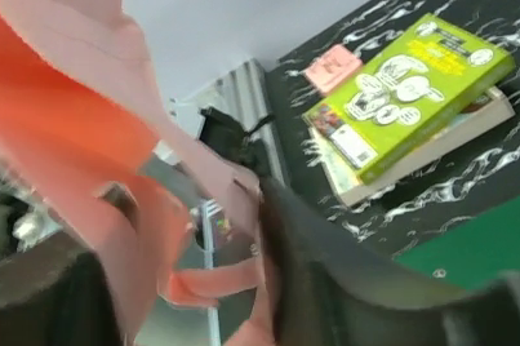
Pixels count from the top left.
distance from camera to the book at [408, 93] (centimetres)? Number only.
56.1
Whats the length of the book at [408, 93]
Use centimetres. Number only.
19.3
